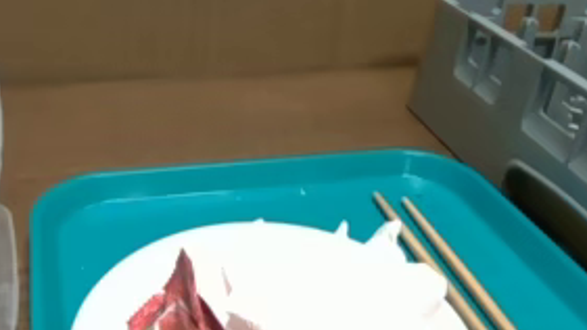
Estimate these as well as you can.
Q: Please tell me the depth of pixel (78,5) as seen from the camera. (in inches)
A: 22.1 in
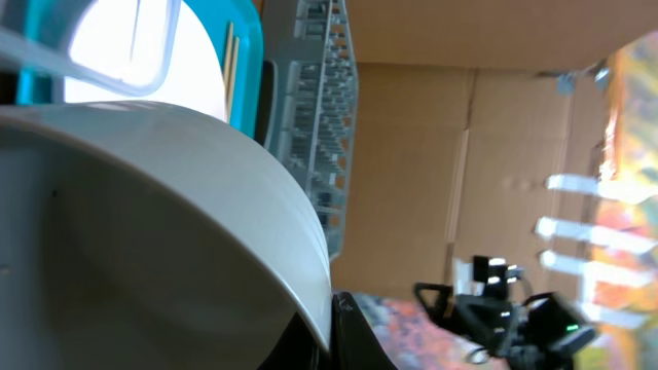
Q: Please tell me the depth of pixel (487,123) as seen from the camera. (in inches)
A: 42.6 in
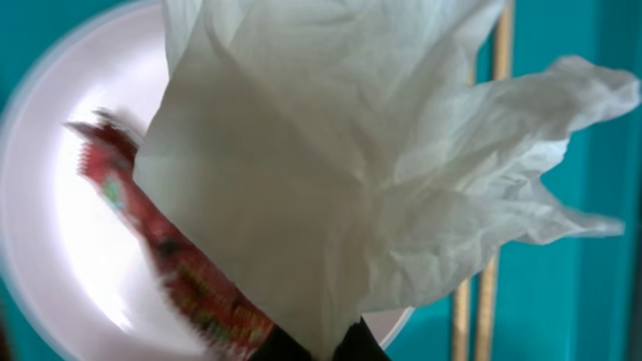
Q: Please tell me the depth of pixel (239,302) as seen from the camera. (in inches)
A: 5.7 in
